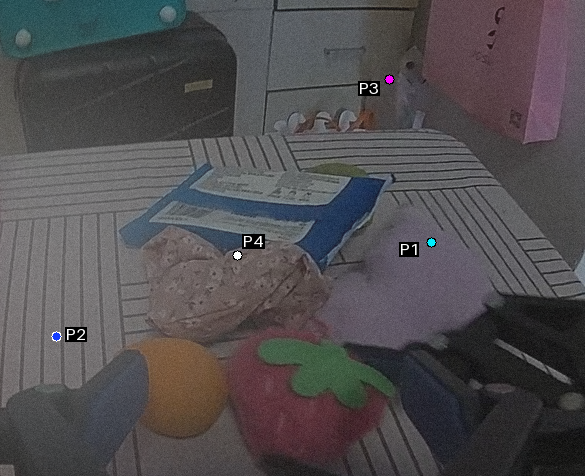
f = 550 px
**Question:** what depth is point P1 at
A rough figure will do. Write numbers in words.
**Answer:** two hundred seventy-eight millimetres

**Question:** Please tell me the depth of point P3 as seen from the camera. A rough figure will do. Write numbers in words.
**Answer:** one thousand one hundred sixty-three millimetres

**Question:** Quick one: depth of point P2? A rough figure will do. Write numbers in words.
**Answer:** two hundred forty-eight millimetres

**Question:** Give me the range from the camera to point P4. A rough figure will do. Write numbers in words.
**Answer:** two hundred thirty-seven millimetres

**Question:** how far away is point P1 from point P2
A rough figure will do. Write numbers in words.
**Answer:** one hundred ninety-three millimetres

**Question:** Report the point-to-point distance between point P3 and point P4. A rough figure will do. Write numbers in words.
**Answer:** one thousand nineteen millimetres

